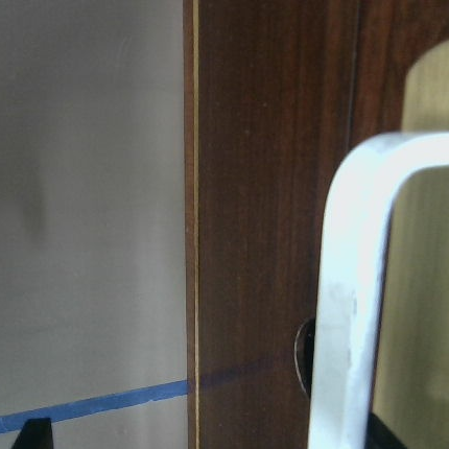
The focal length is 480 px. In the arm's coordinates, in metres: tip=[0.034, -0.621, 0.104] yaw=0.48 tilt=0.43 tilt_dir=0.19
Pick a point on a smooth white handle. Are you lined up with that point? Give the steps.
Smooth white handle: at (369, 180)
Where the gripper would land: (100, 317)
Offset right in the picture: about 0.017 m
Offset up in the picture: about 0.083 m
Picture right, in the arm's axes = (cos(yaw), sin(yaw)) = (cos(0.48), sin(0.48)) = (0.887, 0.462)
Picture up, in the arm's axes = (-sin(yaw), cos(yaw)) = (-0.462, 0.887)
Move = offset right * picture right + offset up * picture up = 0.017 * (0.887, 0.462) + 0.083 * (-0.462, 0.887) = (-0.023, 0.081) m
New position = tip + move = (0.034, -0.621) + (-0.023, 0.081) = (0.011, -0.540) m
Distance to move = sqrt((-0.023)^2 + 0.081^2) = 0.084 m
Lined up (within 0.02 m)? 0.084 >= 0.02, so no
